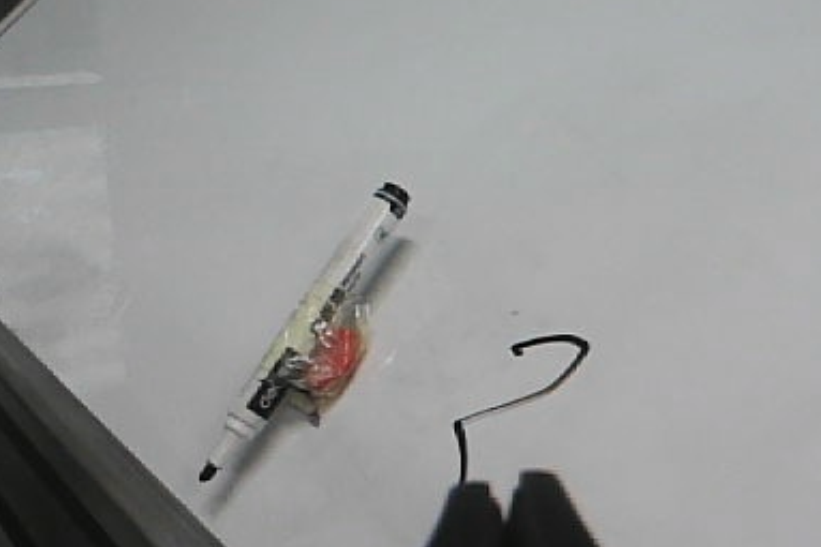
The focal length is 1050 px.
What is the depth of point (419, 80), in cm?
52.1
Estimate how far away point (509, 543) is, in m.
0.10
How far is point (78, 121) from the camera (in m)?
0.69
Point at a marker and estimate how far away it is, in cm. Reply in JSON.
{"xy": [275, 378], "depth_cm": 40.4}
